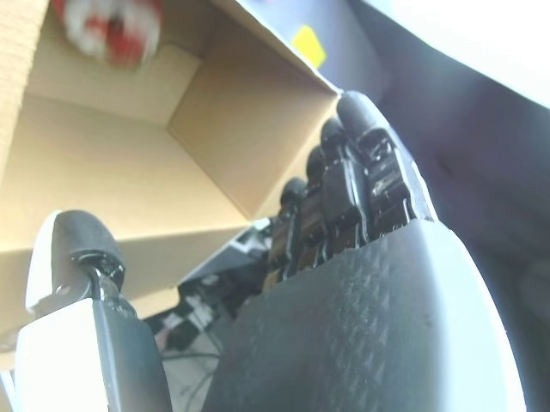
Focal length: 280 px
* **point <211, 51> vs point <521, 219> nearer:** Point <211, 51>
* **deeper of point <473, 222> and point <439, 19>:** Point <473, 222>
* **point <235, 103> depth:** 11.1 in
* **depth to point <521, 226>:** 25.9 in
